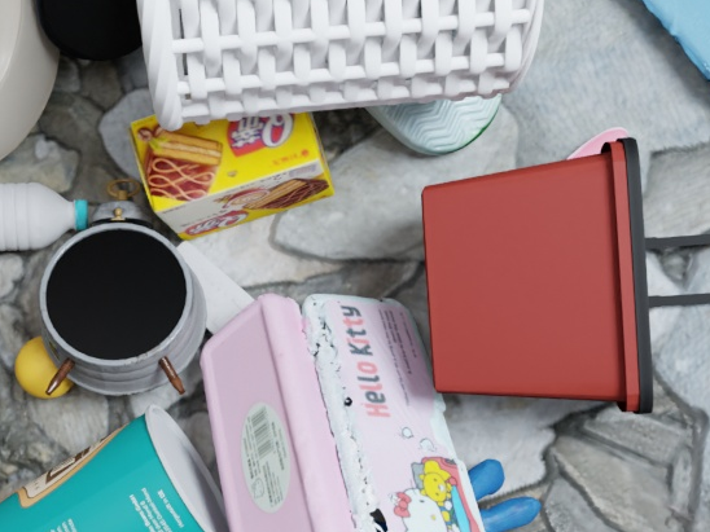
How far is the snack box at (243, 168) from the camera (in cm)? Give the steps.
Endpoints: (140, 177), (331, 177)
Actual size ≈ 11.7 cm
Size in the image = 331 - 140 = 191 px
Focal length ≈ 1190 px
Distance = focal length · actual size / size in the image = 1190 · 11.7 / 191 = 72.9 cm
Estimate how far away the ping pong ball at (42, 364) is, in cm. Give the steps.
Endpoints: (27, 341), (63, 395)
Actual size ≈ 4.2 cm
Size in the image = √((63 - 27)² + (395 - 341)²) = 65 px
Distance = focal length · actual size / size in the image = 1190 · 4.2 / 65 = 76.9 cm
